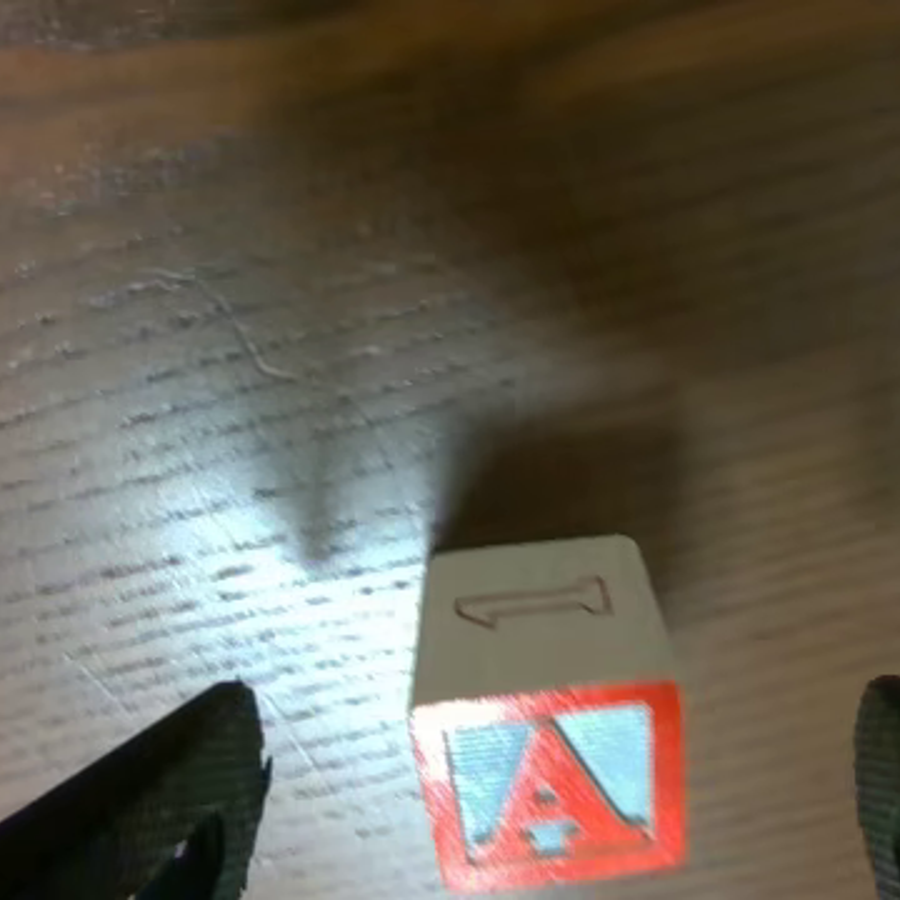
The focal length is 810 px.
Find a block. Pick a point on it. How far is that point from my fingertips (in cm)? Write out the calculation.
Where the fingertips would meet: at (545, 744), depth ≈ 9.5 cm
Block: at (546, 711), depth ≈ 8.5 cm
Ahead = object depth - fingertip depth = 8.5 - 9.5 = -1.0 cm
Right of the fingertips ≈ 0.0 cm
Down from the fingertips ≈ -0.7 cm
Straight-line distance = √(ahead² + right² + down²) = √((-1.0)² + 0.0² + (-0.7)²) = 1.2 cm
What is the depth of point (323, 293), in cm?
9.5
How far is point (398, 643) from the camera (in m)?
0.117
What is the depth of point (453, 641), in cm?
9.4
